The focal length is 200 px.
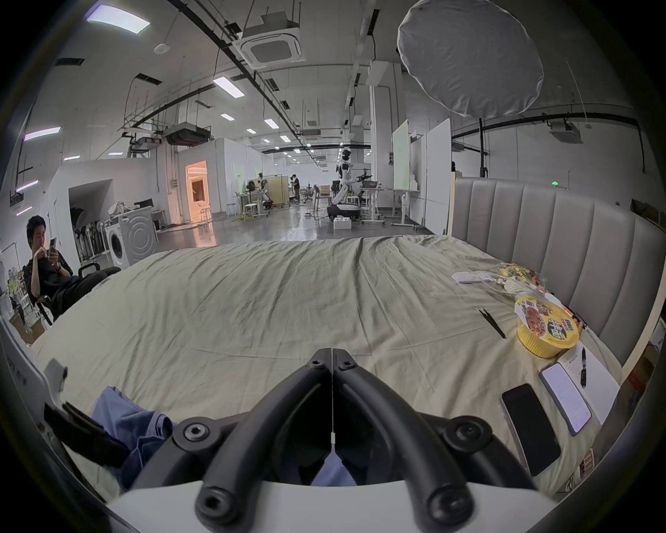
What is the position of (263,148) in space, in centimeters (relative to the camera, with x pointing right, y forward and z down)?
(-274.7, 654.0, -464.3)

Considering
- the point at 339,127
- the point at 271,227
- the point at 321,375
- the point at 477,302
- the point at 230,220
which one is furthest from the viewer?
the point at 339,127

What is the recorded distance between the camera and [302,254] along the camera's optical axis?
0.794 metres

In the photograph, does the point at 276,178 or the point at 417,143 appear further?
the point at 276,178

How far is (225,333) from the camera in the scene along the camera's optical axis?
35.6cm

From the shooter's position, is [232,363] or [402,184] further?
[402,184]

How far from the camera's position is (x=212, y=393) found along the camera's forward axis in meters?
0.224

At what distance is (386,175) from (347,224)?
296.9cm

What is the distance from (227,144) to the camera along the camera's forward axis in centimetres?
550.9

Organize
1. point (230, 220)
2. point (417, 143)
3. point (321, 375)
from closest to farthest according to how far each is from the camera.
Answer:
point (321, 375) < point (417, 143) < point (230, 220)

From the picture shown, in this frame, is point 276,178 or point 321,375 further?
point 276,178

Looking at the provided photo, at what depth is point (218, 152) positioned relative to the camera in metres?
5.412

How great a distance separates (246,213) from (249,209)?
0.682 meters

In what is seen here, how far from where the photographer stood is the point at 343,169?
3.703 meters

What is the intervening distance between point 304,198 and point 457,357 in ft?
23.617

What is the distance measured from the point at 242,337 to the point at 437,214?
3.063 meters

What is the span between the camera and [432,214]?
2.845m

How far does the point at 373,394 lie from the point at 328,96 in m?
8.349

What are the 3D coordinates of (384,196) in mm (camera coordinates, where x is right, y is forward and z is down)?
(1452, 5245, -2003)

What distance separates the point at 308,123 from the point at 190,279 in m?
8.116

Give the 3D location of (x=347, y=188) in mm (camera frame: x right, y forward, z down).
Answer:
(288, 3928, -1637)

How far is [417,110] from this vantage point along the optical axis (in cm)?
524.2

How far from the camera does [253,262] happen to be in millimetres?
732
